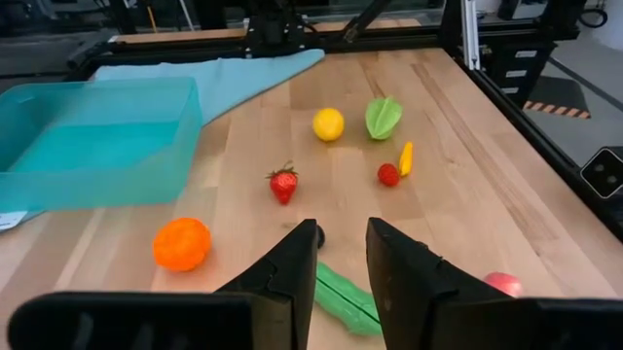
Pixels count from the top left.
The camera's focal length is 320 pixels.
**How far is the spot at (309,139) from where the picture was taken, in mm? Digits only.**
444

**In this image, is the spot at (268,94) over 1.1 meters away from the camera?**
No

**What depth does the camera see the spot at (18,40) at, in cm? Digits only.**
284.1

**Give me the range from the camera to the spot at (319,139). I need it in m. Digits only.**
0.443

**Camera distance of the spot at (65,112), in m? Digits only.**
0.458

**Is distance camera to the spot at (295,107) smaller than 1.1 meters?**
Yes

